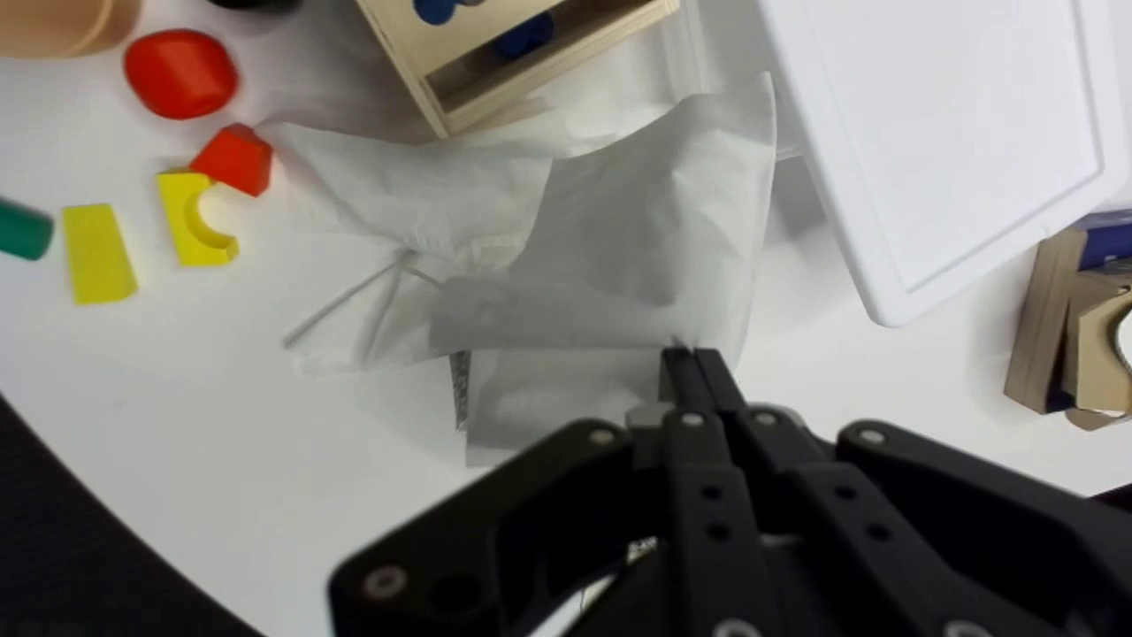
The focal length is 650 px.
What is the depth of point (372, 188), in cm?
40.8
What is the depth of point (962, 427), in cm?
66.7
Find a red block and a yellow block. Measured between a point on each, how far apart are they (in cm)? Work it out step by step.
Red block: pixel (233, 160), depth ≈ 39.6 cm
Yellow block: pixel (103, 281), depth ≈ 42.7 cm
Gap in the image plane ≈ 12.4 cm
Depth gap = 42.7 - 39.6 = 3.1 cm
Distance = sqrt(gap in the image plane^2 + depth gap^2) = sqrt(12.4^2 + 3.1^2) = 12.8 cm
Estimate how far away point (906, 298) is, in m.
0.429
